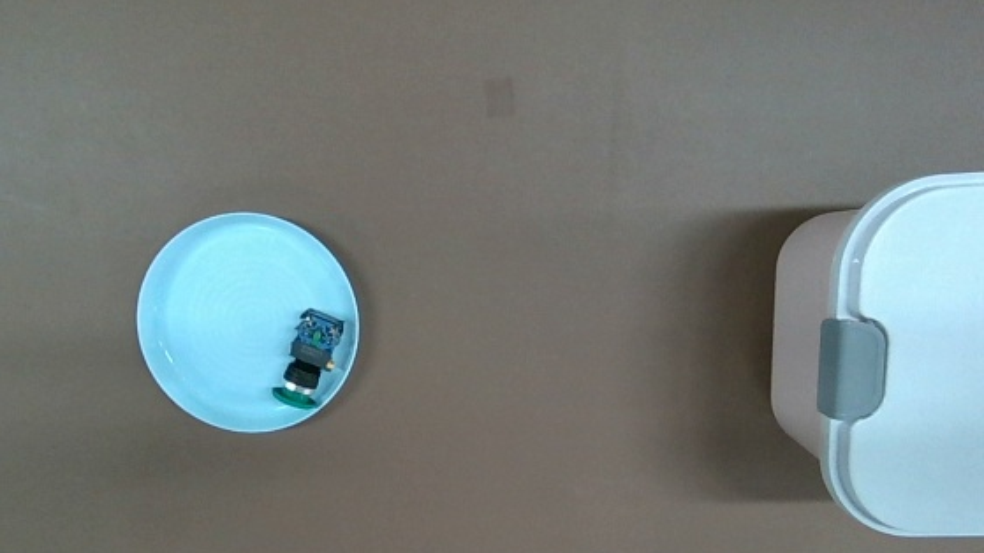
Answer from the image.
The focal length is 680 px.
Can you estimate how wide the blue plate @ [210, 339] actually is (cm)? Just the number.
Answer:
19
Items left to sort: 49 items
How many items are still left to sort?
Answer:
There are 49 items left to sort.
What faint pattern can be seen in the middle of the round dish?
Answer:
Faint concentric rings
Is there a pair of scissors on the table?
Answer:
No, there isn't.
How far does the camera sit from the blue plate @ [210, 339] (cm)? Just the number.
Answer:
58
Please tell me the depth of the blue-green switch @ [314, 353] as seen from the camera. Use cm. Just the number.
Answer:
56
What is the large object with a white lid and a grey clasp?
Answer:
It is a storage container with a latching lid.
